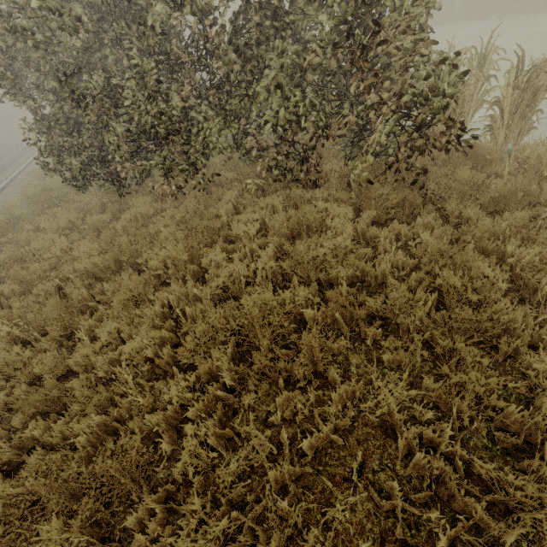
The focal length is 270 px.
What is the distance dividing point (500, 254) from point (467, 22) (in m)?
30.4

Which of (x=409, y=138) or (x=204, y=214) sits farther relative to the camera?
(x=204, y=214)

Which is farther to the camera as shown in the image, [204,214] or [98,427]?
[204,214]

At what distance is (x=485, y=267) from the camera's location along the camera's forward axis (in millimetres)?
3094

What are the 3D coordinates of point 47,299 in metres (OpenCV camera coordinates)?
(-4.39, 0.51, 5.31)

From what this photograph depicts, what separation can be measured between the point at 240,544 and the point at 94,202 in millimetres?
9123

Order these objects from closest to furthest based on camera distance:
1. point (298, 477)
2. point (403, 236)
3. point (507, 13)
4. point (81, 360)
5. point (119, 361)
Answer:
point (298, 477)
point (81, 360)
point (119, 361)
point (403, 236)
point (507, 13)

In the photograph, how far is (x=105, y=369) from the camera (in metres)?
3.44

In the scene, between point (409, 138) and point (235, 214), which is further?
point (235, 214)

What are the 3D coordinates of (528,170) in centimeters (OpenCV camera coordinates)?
(426, -172, 456)

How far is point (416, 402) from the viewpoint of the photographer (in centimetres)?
262

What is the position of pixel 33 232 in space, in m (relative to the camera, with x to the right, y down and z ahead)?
(-7.01, -1.21, 7.99)

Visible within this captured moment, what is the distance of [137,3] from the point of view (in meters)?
5.40

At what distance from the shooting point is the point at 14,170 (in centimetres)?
1708

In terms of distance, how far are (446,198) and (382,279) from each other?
1.85 metres

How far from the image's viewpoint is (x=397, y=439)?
8.00ft

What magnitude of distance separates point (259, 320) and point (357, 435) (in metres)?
1.47

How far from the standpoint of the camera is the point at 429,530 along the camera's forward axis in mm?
1989

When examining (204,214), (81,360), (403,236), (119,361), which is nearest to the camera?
(81,360)

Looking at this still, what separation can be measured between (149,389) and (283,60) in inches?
211

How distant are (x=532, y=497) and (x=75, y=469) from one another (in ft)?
12.4

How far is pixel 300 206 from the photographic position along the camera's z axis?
5.54 metres

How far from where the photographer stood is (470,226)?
3.93 m
